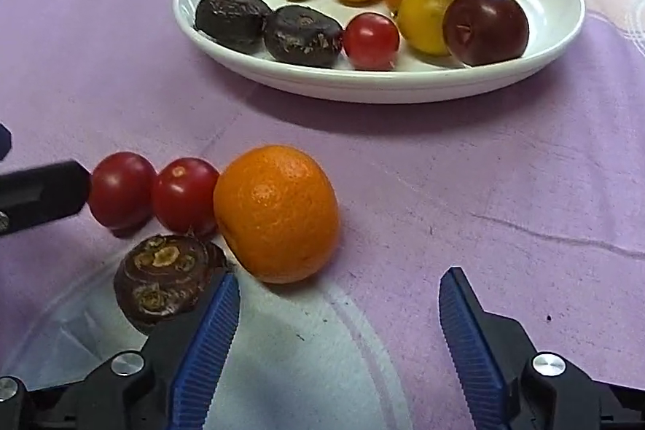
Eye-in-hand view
Seen through the back of a slide of this image, which side holds the red tomato at <121, 178>, left or right?
right
With left and right reversed by mistake, which of the dark wrinkled fruit at <230, 14> or the red tomato at <121, 178> would be picked as 'the one on the left'?
the dark wrinkled fruit
